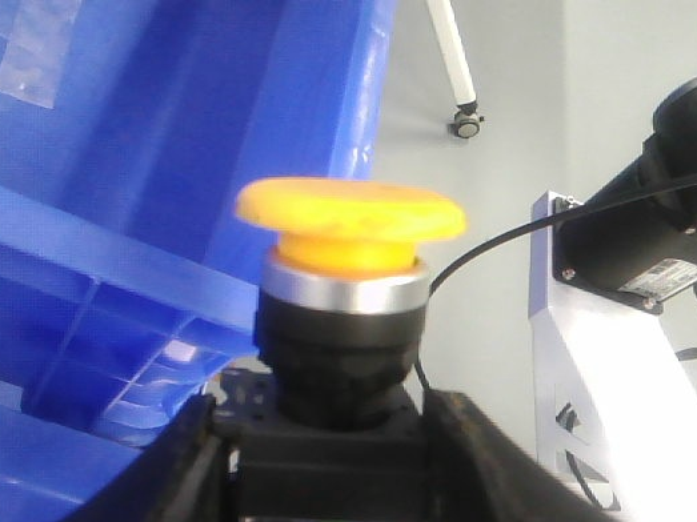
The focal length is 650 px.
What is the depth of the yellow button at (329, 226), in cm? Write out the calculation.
Actual size ~ 3.3 cm
Edges: (245, 220), (454, 235)
Size in the image = sqrt((454 - 245)**2 + (235 - 220)**2) = 210 px
Depth = focal length * actual size / size in the image = 650 * 3.3 / 210 = 10.2 cm
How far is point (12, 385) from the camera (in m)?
0.271
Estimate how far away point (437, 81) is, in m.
1.552
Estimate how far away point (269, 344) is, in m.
0.107
